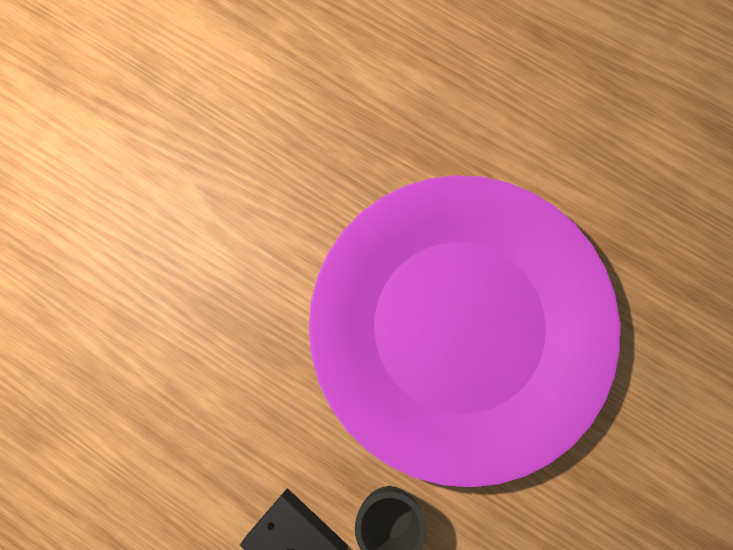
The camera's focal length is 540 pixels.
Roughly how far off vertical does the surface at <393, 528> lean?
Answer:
90°
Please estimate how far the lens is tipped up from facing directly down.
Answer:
8°
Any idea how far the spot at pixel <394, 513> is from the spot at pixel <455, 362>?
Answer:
13.3 centimeters
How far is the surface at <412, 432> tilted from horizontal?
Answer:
24°
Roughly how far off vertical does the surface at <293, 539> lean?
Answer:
90°
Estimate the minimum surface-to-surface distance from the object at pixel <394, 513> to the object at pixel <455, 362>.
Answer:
1.3 centimeters
